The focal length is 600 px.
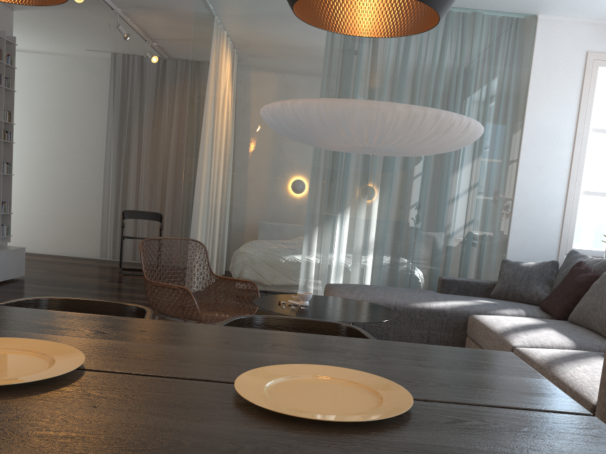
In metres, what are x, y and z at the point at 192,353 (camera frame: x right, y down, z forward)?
(-0.26, 0.30, 1.43)

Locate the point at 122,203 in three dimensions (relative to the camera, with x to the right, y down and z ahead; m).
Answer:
(-2.44, -0.32, 8.28)

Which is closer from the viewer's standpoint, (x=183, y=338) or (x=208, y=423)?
(x=208, y=423)

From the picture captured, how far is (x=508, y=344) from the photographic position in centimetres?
325

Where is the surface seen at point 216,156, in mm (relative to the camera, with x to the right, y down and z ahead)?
(-745, -600, 5293)

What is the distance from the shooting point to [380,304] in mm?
4173

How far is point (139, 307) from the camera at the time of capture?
1997mm

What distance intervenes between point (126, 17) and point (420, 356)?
5908 millimetres

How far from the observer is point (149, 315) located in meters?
1.88

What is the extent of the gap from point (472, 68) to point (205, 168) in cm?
242

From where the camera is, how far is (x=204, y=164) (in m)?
5.30

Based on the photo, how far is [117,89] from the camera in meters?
8.24

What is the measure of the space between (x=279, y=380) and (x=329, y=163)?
13.5ft

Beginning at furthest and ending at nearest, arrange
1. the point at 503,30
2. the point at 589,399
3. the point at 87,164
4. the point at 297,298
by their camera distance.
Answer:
the point at 87,164
the point at 503,30
the point at 297,298
the point at 589,399

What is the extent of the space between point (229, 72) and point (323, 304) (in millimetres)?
2566

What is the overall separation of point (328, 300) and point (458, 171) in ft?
7.02

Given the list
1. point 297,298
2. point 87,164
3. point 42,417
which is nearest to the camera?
point 42,417

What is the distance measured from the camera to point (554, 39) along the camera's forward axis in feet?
17.0

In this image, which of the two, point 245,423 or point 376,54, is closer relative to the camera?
point 245,423

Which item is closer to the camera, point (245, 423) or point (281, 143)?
point (245, 423)

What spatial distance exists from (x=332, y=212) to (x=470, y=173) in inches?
48.6

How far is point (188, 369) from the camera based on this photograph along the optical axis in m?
1.29

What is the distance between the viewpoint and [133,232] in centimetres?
830
